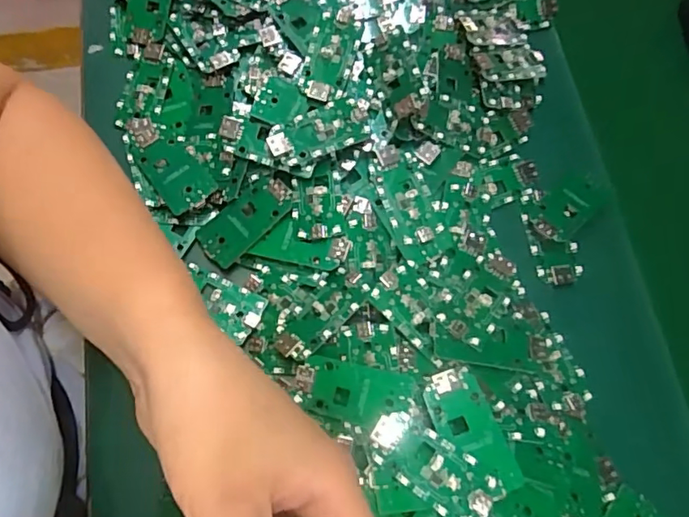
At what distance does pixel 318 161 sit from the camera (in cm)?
33.6

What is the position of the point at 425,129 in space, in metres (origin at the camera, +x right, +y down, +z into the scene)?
(0.051, -0.082, 0.343)

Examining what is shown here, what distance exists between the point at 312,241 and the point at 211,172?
7.8 cm

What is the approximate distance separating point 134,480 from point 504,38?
37.1cm

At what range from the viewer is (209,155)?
0.34m

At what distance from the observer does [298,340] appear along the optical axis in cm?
30.7

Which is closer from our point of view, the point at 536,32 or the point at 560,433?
the point at 560,433

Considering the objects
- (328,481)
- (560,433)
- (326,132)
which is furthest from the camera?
(326,132)

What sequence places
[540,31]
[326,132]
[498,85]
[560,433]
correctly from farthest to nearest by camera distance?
[540,31], [498,85], [326,132], [560,433]

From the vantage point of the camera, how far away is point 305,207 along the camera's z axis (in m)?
0.33

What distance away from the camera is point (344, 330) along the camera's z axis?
1.008ft

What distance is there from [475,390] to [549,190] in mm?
152

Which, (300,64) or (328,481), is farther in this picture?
(300,64)

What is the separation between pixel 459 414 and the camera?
0.29 m

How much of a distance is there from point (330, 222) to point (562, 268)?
150 mm

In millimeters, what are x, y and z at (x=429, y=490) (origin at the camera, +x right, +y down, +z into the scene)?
(41, 114, 274)

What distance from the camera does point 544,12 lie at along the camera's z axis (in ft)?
1.33

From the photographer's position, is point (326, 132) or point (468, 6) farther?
point (468, 6)

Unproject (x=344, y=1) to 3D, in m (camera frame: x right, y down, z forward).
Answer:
(0.000, -0.174, 0.359)

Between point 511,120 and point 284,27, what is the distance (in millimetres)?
166

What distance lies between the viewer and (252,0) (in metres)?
0.36

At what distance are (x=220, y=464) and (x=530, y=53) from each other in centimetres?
35.5

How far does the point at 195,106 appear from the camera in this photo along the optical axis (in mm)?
354
